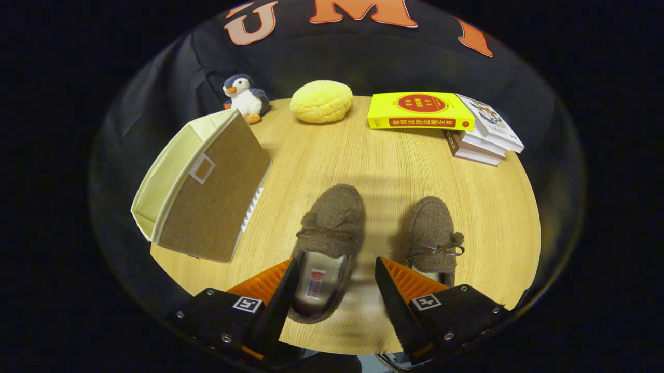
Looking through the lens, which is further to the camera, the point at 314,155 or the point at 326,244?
the point at 314,155

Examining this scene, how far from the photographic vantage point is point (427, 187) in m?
0.302

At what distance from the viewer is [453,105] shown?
30.9 cm

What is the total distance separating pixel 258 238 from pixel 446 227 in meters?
0.311

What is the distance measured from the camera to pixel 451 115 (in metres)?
0.292

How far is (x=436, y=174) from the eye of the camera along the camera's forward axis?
12.40 inches

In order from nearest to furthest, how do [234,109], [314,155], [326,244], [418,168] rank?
[326,244] < [234,109] < [418,168] < [314,155]

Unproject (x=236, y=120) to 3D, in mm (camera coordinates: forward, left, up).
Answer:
(225, 170, 141)

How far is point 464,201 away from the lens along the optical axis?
275mm

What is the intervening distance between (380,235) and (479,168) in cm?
31.9

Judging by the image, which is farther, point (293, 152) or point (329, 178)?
point (293, 152)

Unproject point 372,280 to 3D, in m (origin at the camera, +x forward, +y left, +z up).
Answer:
(0.229, -0.055, -0.154)

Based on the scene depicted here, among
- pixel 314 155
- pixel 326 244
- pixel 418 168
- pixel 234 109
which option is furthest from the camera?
pixel 314 155

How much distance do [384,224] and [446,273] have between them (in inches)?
5.66

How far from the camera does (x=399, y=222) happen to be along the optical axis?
10.85 inches

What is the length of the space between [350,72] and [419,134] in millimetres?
394

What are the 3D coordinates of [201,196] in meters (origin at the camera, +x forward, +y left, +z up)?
(0.184, 0.191, -0.005)

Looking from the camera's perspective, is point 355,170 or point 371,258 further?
point 355,170

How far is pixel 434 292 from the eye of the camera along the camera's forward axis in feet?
0.225

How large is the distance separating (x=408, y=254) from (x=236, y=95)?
2.131 feet

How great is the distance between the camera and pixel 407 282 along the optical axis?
0.096 metres

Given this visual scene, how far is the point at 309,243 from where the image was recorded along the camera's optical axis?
18.7cm

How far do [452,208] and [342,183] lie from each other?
0.738 ft
